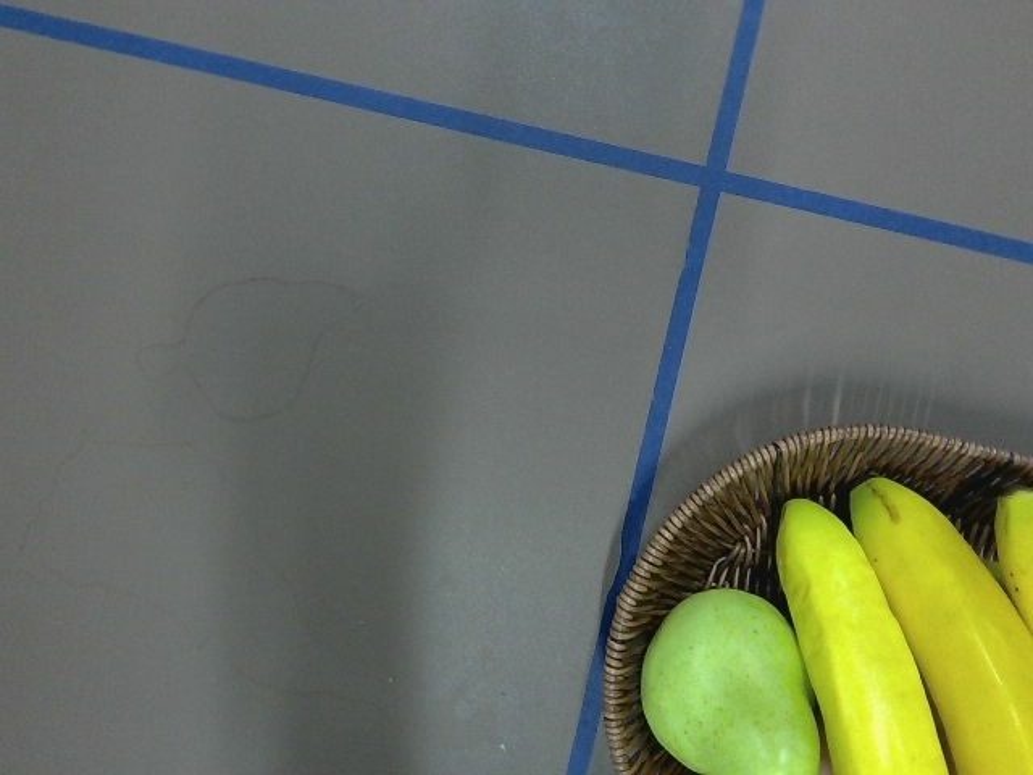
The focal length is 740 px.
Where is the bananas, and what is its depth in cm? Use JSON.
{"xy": [856, 648], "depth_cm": 28.1}
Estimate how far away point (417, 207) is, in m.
0.356
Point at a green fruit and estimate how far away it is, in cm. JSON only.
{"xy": [727, 687], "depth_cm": 29.2}
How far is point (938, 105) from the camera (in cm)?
35.9
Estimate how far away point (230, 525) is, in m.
0.359
